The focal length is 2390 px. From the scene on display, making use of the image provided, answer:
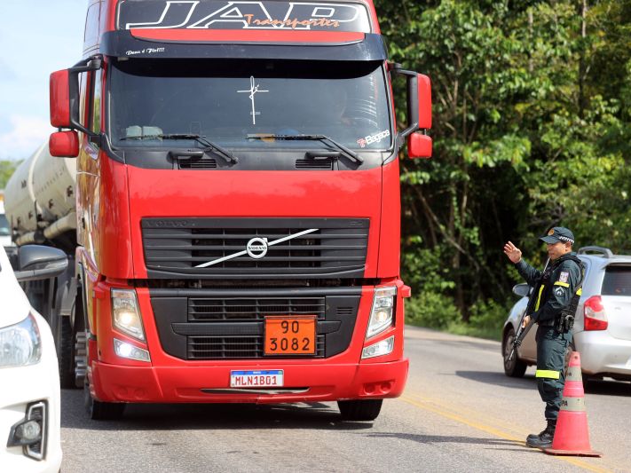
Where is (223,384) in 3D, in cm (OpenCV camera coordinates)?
(-73, 118, 1899)

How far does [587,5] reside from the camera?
69277 millimetres

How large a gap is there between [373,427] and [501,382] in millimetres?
9957

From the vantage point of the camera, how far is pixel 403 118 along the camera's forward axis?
59.7m

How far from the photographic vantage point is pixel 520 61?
217 ft

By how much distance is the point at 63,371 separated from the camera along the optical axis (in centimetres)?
2637

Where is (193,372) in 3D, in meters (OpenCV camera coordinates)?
(-0.97, 1.07, 18.86)

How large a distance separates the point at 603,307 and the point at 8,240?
3323 centimetres

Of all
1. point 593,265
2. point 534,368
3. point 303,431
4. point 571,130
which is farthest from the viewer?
point 571,130

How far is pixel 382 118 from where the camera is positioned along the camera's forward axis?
19.8 m

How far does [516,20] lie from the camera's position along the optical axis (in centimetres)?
6654

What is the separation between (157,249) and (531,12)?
49.2m

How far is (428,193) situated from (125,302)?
54874mm

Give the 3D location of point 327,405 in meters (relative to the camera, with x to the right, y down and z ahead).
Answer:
(0.13, 1.73, 24.39)

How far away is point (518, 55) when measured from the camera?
218ft

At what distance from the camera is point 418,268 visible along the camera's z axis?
71.1 meters

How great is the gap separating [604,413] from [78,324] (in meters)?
5.49

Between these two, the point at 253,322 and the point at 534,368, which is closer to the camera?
the point at 253,322

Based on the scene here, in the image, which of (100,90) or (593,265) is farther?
(593,265)

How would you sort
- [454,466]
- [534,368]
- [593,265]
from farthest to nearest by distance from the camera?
[534,368]
[593,265]
[454,466]

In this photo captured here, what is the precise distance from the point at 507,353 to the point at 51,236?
6757 millimetres

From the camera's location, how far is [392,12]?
6630 centimetres
